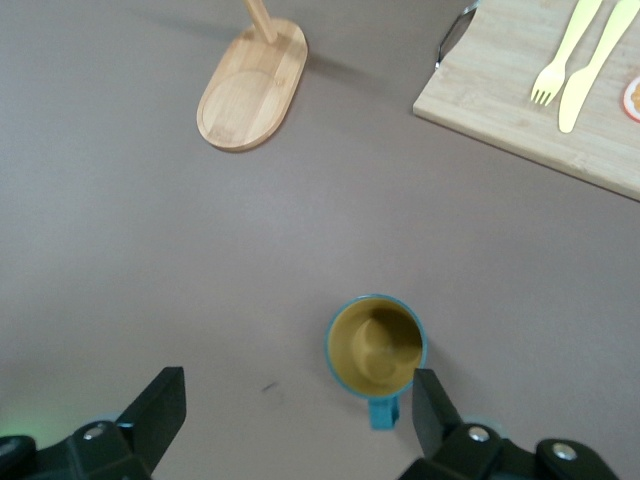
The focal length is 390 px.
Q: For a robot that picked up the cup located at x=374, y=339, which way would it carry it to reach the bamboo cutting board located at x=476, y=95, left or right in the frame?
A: right
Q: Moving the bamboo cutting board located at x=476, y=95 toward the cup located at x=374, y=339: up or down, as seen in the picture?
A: down
